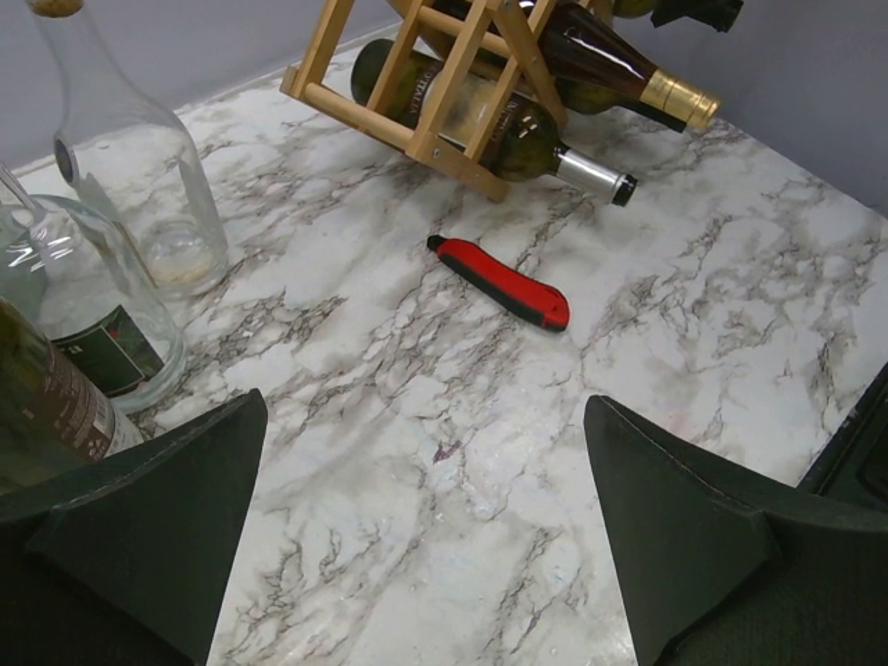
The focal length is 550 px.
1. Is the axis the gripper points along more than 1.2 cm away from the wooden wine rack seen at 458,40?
Yes
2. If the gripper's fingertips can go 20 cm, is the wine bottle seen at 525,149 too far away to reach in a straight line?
Yes
